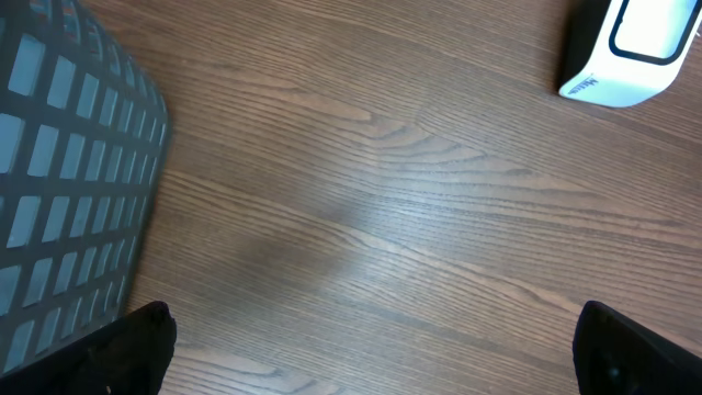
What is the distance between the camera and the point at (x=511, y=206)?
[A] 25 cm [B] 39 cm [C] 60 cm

B

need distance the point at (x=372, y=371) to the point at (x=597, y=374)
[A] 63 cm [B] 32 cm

B

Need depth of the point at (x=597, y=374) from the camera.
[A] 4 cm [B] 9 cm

B

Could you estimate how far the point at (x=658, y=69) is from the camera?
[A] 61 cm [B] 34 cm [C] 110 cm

B

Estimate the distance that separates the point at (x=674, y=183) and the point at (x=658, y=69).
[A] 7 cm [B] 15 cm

B

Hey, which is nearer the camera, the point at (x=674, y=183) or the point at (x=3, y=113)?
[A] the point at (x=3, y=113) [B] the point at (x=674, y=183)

A

